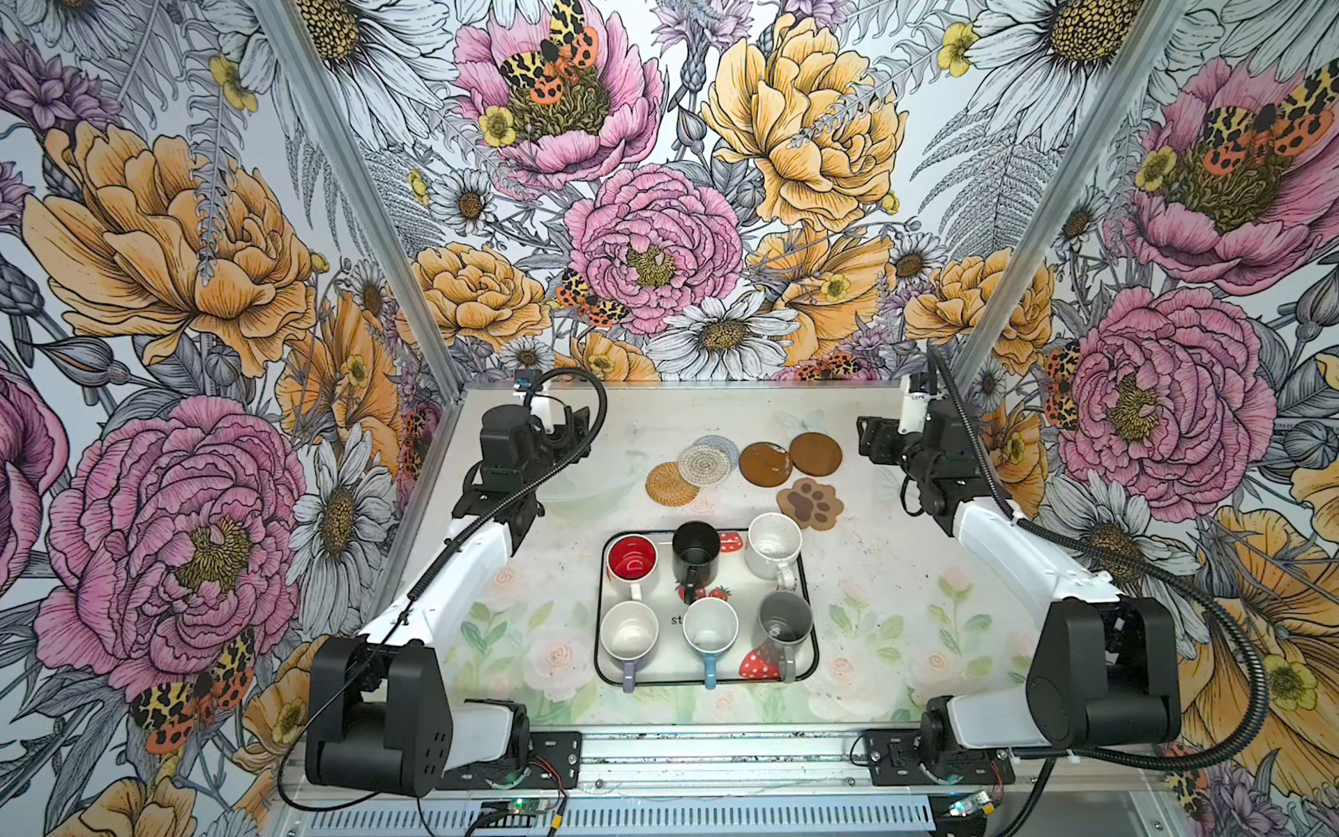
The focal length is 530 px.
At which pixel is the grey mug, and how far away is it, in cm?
(786, 619), 84.9 cm
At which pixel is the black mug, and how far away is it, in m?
(696, 545), 0.921 m
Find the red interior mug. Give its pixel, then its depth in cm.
(632, 558), 93.2 cm
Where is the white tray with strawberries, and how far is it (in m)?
(646, 628), 0.854 m
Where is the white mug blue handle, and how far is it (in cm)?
(710, 628), 85.7 cm
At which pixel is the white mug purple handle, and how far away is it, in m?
(630, 630), 0.860 m
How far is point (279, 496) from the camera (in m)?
0.74
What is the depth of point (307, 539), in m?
0.80
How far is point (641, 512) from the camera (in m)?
1.04
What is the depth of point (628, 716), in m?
0.79
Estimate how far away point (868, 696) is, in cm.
81.6
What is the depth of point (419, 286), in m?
1.08
